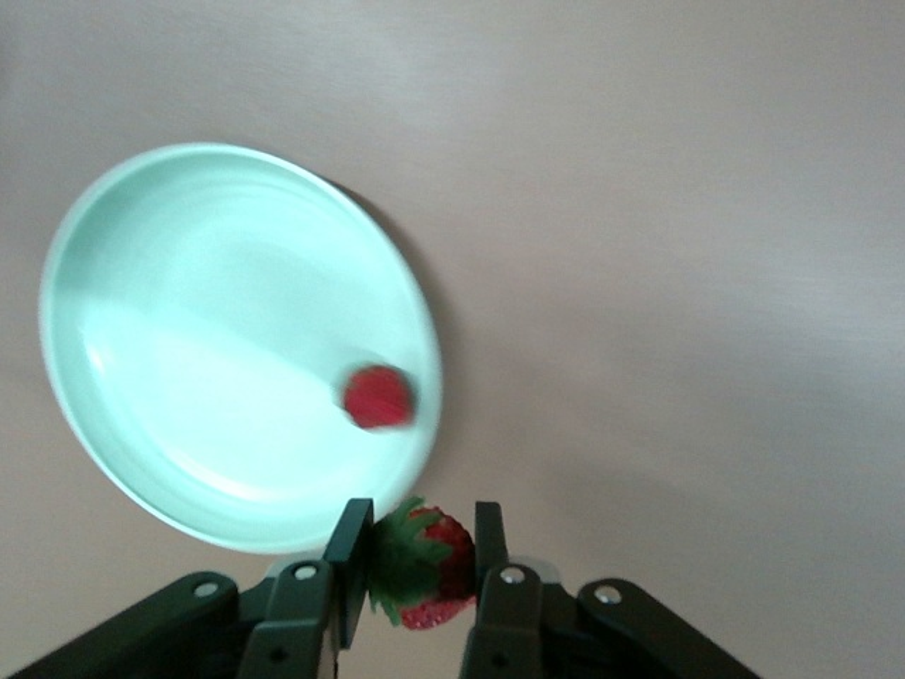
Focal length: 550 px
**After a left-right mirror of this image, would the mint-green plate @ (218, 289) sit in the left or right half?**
right

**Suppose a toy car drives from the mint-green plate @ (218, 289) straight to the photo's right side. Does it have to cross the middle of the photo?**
yes

